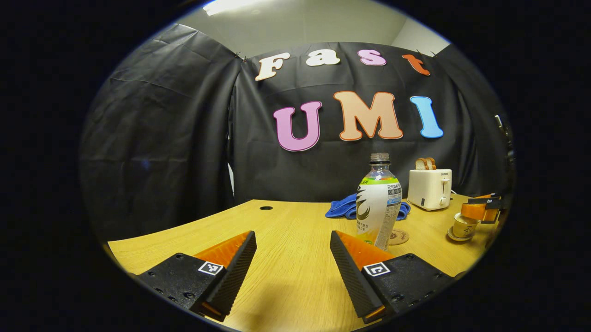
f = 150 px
| closer: pixel (279, 147) or the coaster at (399, 237) | the coaster at (399, 237) |
| closer: pixel (313, 62) or the counter at (286, 226) | the counter at (286, 226) |
| closer: pixel (420, 150) or pixel (308, 73) | pixel (420, 150) |
| pixel (387, 70) camera range | 647 millimetres |
